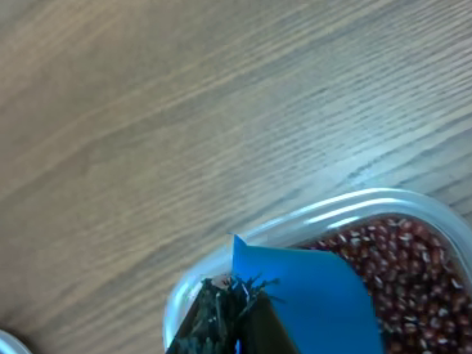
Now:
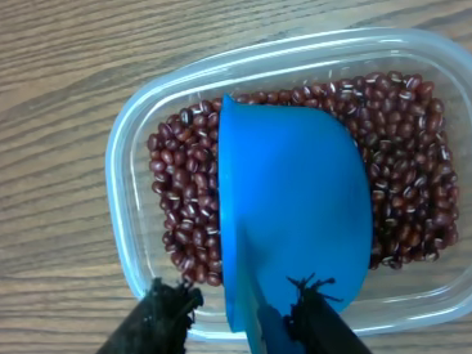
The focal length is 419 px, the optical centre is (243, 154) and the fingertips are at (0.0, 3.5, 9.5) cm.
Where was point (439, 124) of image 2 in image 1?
[441, 257]
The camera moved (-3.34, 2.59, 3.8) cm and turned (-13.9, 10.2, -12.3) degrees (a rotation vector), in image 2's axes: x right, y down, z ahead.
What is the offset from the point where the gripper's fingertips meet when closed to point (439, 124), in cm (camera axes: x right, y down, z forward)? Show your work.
In image 1: (441, 257)
Lens distortion: small
Without the rotation = (441, 257) rotated by (13.9, -10.2, 12.3) degrees = (338, 179)
Shift in x = 338 - 439 = -101 px
Pixels from centre = 338 - 243 = 95 px
Depth = (focal length * move right - pixels from centre * move ahead) / shift = (419 * (-3.34) - 95 * 3.8) / (-101) = (-1399.46 - 361) / (-101) = -1760.46 / (-101) = 17.4 cm
Right of the camera = (x - centre x) * depth / focal length = (439 - 243) * 17.4 / 419 = 8.1 cm
Down from the camera = (y - centre y) * depth / focal length = (124 - 154) * 17.4 / 419 = -1.2 cm
From the fingertips = (right, down, depth) - fingertips = (8.1, -1.2, 17.4) - (0.0, 3.5, 9.5) = (8.1, -4.7, 7.9) cm
Is that point where the fingertips would close? no
